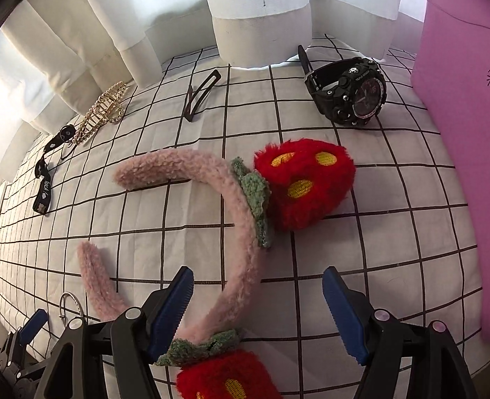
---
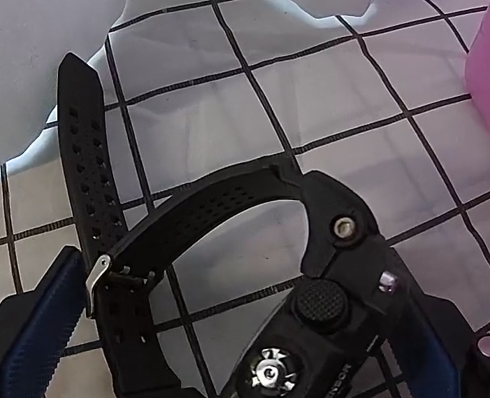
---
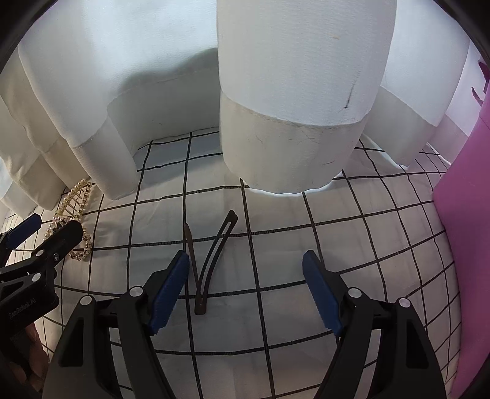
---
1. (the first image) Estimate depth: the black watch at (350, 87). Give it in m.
I'd say 0.13 metres.
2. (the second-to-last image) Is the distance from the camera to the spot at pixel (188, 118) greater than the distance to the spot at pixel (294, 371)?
yes
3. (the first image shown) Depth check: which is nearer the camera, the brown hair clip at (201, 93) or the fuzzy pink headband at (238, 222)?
The fuzzy pink headband, it seems.
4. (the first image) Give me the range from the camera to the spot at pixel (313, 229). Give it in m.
Approximately 0.14 metres.
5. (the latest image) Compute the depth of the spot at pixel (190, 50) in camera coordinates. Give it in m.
About 0.11 metres from the camera.
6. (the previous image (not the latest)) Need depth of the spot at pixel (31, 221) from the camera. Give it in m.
It's roughly 0.12 metres from the lens.
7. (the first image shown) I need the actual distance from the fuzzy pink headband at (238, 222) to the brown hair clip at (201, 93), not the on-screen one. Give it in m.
Looks like 0.17 metres.
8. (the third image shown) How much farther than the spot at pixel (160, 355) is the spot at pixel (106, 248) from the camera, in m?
Estimated 0.04 metres.
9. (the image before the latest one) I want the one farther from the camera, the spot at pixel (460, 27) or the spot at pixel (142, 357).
The more distant is the spot at pixel (460, 27).
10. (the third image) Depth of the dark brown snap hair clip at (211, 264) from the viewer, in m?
0.12 metres, roughly.
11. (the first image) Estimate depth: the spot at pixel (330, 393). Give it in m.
0.09 metres from the camera.
